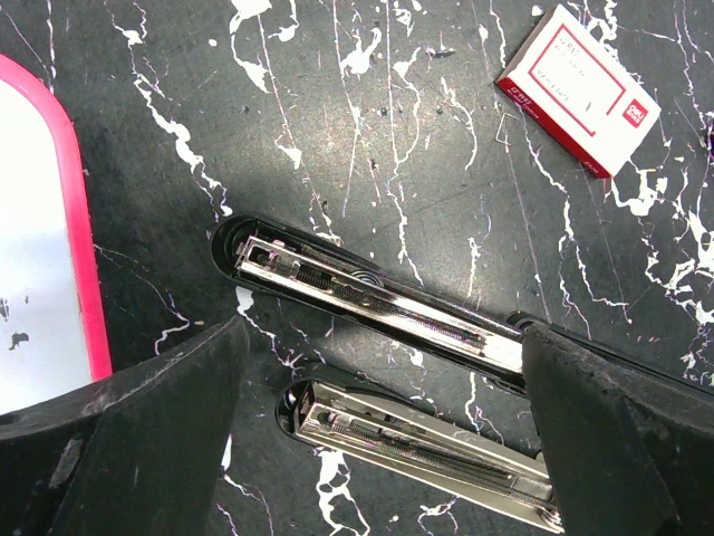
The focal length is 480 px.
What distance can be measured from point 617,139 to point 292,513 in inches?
8.89

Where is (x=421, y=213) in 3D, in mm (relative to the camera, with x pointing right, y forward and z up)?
(29, 211, 24)

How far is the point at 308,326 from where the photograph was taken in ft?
0.693

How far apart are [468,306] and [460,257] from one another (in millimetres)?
24

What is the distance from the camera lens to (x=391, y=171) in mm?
207

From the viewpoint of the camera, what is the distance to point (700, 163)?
229 millimetres

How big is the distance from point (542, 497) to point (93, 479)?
0.676 ft

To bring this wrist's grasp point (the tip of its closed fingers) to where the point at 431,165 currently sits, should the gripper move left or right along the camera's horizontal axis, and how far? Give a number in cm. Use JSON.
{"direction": "right", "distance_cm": 2.5}

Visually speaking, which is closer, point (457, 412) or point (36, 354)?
point (36, 354)

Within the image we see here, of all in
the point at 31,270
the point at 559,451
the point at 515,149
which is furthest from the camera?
the point at 515,149

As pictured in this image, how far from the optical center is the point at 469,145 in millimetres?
210

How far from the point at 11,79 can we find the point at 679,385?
0.309m

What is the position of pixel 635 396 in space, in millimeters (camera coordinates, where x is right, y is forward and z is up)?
(50, 83, -23)

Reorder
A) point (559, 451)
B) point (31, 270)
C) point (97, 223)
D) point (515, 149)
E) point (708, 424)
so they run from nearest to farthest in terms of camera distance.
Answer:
point (708, 424)
point (559, 451)
point (31, 270)
point (97, 223)
point (515, 149)

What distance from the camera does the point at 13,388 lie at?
5.47 inches

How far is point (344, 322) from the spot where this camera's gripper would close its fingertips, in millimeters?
66

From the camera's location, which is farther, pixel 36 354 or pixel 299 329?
pixel 299 329

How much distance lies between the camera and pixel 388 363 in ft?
0.721

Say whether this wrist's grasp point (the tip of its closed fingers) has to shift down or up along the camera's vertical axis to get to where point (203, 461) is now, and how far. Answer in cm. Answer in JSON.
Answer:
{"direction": "down", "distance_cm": 2.8}

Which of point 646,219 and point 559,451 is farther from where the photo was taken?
point 646,219

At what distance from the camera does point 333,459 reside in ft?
0.731

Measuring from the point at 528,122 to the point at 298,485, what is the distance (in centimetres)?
19.5

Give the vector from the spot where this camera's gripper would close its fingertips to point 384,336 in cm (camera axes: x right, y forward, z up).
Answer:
(0.5, 6.9, -1.2)

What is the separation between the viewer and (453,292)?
0.219 metres

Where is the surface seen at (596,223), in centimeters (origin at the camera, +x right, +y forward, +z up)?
(11.6, 22.5, 2.1)

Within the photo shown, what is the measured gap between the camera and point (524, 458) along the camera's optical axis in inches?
8.61

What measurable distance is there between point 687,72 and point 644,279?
4.02 inches
